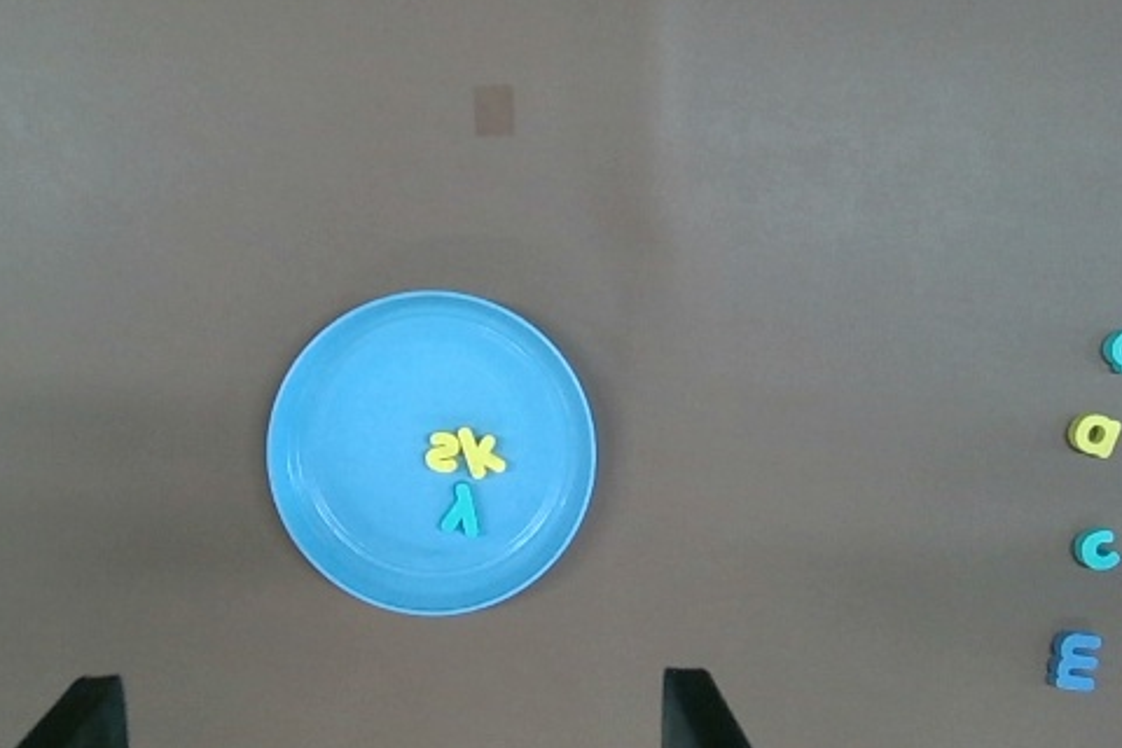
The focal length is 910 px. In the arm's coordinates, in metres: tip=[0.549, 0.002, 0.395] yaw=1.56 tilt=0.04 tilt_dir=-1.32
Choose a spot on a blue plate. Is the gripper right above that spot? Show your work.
Blue plate: pixel (445, 536)
Where the gripper would land: (467, 384)
Gap right in the picture ≈ -0.015 m
Gap up in the picture ≈ -0.096 m
Picture right, in the arm's axes = (cos(yaw), sin(yaw)) = (cos(1.56), sin(1.56)) = (0.011, 1.000)
Picture up, in the arm's axes = (-sin(yaw), cos(yaw)) = (-1.000, 0.011)
Move = gap right · picture right + gap up · picture up = -0.015 · (0.011, 1.000) + (-0.096) · (-1.000, 0.011) = (0.096, -0.016) m
New position = tip + move = (0.549, 0.002) + (0.096, -0.016) = (0.645, -0.014) m
Length of the move = √(0.096² + (-0.016)²) = 0.097 m
Lined up (within 0.02 m)? 0.097 ≥ 0.02, so no
